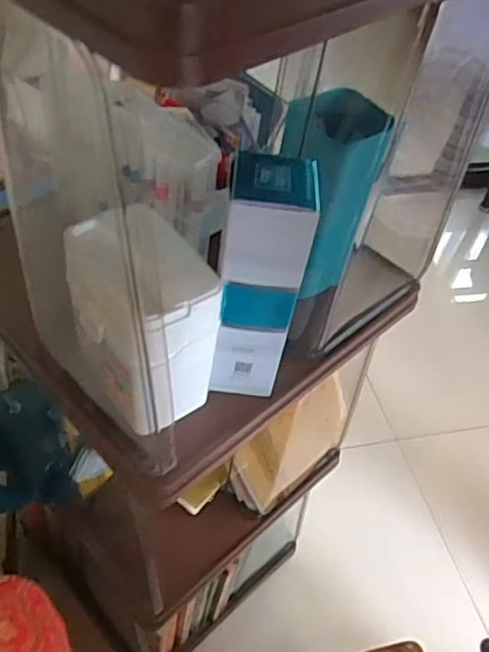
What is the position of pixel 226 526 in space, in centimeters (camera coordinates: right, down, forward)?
(-2.4, 25.4, 75.1)

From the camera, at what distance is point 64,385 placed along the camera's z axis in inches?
18.74

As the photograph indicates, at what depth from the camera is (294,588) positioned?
117.2cm

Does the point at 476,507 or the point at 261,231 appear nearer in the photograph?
the point at 261,231

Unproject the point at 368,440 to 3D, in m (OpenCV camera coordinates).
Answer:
(0.266, 0.249, 1.307)

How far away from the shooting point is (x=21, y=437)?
698mm

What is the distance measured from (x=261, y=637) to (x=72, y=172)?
93.2cm

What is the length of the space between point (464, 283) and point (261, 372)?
6.582ft

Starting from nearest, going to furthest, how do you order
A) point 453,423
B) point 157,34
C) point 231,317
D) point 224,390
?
1. point 157,34
2. point 231,317
3. point 224,390
4. point 453,423

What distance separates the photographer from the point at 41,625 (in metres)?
0.30

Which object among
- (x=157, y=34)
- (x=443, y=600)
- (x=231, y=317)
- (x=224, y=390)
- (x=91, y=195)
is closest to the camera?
(x=157, y=34)

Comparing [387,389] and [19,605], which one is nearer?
[19,605]

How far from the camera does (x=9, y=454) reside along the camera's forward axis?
0.71 metres

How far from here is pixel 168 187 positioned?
19.12 inches

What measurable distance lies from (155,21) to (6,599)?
0.906 ft

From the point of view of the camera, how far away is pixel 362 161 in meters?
0.47

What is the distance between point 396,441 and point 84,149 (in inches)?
39.60

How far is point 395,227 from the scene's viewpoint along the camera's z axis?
1346 millimetres

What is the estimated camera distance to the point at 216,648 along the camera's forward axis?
107.9 centimetres

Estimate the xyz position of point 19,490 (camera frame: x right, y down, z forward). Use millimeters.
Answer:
(-266, 194, 681)

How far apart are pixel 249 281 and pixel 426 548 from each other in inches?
40.57

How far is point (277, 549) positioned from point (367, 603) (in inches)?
9.61

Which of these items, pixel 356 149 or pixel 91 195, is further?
pixel 91 195
